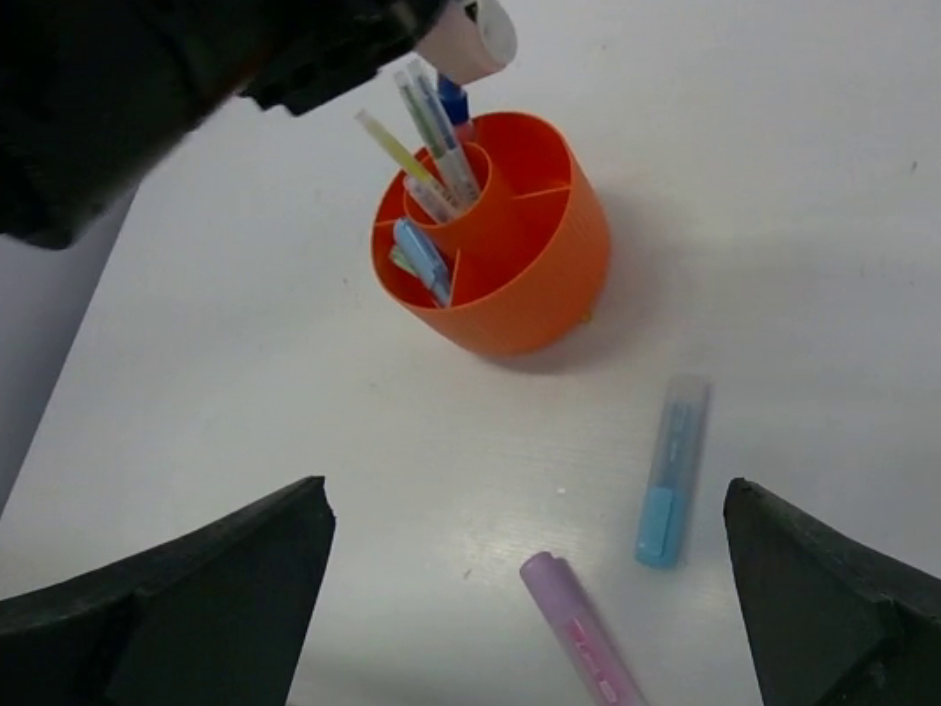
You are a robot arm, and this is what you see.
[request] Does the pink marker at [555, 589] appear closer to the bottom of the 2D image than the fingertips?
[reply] yes
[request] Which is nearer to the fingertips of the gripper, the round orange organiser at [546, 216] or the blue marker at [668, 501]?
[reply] blue marker
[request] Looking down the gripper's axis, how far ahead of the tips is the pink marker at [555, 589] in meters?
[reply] 0.104
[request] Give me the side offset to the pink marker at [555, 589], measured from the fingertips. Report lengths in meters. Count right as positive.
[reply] +0.007
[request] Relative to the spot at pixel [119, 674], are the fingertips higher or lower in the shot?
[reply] higher
